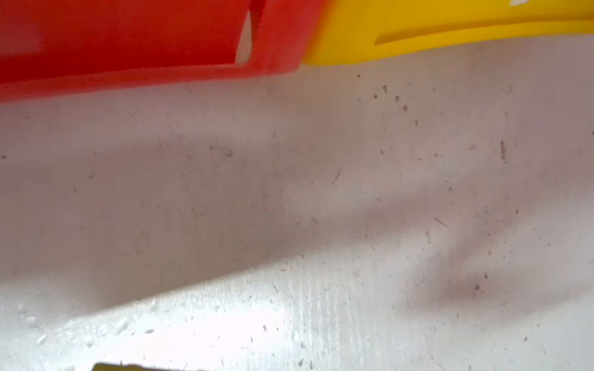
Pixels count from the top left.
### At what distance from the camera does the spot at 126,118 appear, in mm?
126 mm.

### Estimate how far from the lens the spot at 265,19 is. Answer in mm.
95 mm.

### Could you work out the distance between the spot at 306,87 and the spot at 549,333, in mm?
173 mm.

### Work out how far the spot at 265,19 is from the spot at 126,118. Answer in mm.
55 mm.

